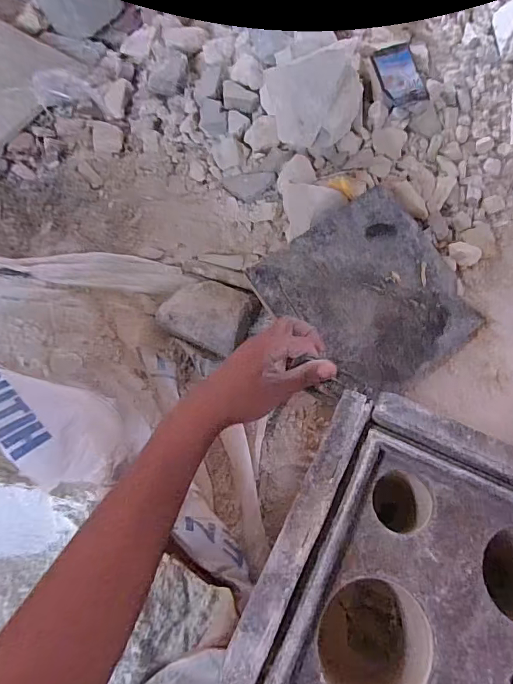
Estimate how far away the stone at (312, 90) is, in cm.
61.9
